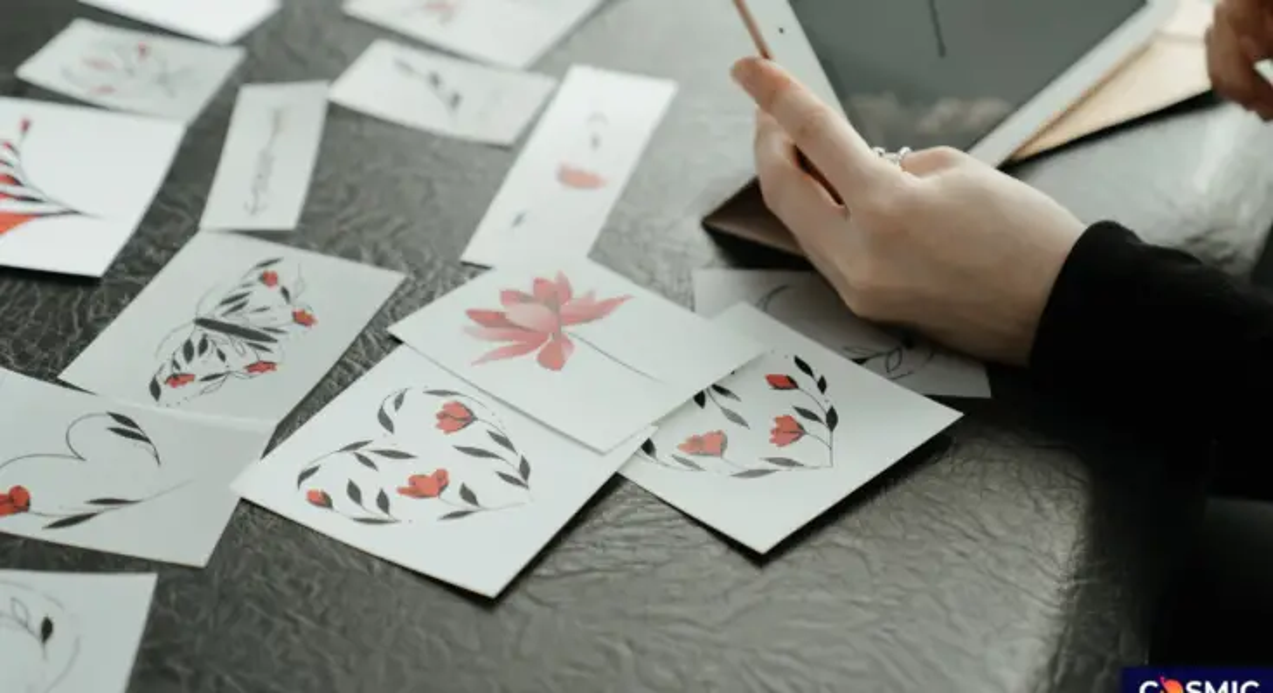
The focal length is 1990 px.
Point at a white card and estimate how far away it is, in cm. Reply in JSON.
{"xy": [432, 475], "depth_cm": 76.7}
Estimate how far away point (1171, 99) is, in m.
0.94
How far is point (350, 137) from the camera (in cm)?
94.0
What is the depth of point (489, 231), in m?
0.88
